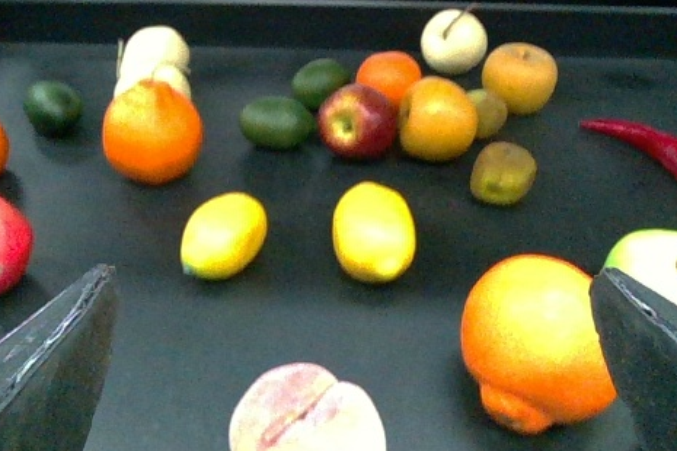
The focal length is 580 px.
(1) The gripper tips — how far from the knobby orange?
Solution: 10.3 inches.
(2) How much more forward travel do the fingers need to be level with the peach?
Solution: 3.8 inches.
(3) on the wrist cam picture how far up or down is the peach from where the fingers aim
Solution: Down by 7.2 inches.
